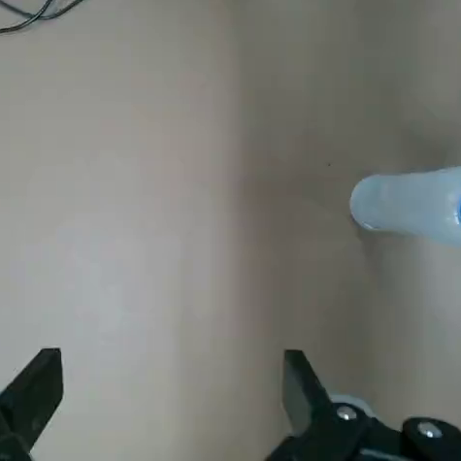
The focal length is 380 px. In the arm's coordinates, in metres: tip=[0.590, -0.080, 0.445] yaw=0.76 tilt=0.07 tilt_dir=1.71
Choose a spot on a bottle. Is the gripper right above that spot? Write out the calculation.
Bottle: at (452, 206)
Where the gripper would land: (183, 245)
Error right in the picture ≈ 0.271 m
Error up in the picture ≈ 0.059 m
Picture right, in the arm's axes = (cos(yaw), sin(yaw)) = (cos(0.76), sin(0.76)) = (0.725, 0.689)
Picture up, in the arm's axes = (-sin(yaw), cos(yaw)) = (-0.689, 0.725)
Move = error right × picture right + error up × picture up = 0.271 × (0.725, 0.689) + 0.059 × (-0.689, 0.725) = (0.156, 0.229) m
Goal = tip + move = (0.590, -0.080) + (0.156, 0.229) = (0.746, 0.149) m
Length of the move = √(0.156² + 0.229²) = 0.277 m
Lined up (within 0.02 m)? 0.277 ≥ 0.02, so no
